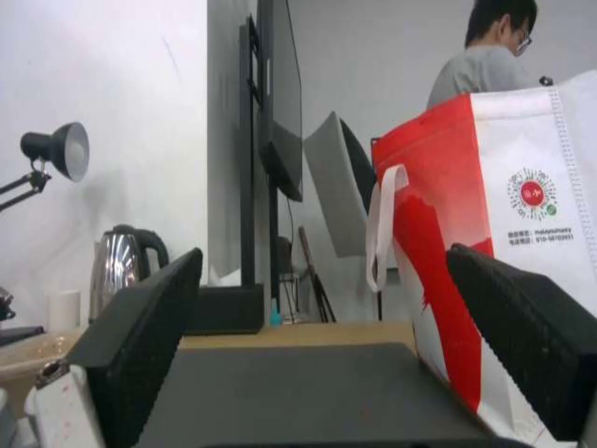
Query: Report the depth value at the spot at (326, 38). I need it in millimeters.
Result: around 3195mm
Query: Please tell me the depth of the spot at (320, 77) as seen from the camera. I need it in millimeters.
Result: around 3180mm
Query: How far away from the viewer does the spot at (198, 35) sit? I need it in millimeters.
Result: around 978mm
Query: Depth reading at the spot at (178, 368)? I need it in millimeters.
Result: around 567mm
Query: Depth reading at the spot at (129, 269)? I need it in millimeters.
Result: around 858mm
Query: Please report the distance between the lens and the spot at (38, 139). I need it in millimeters.
Result: around 783mm
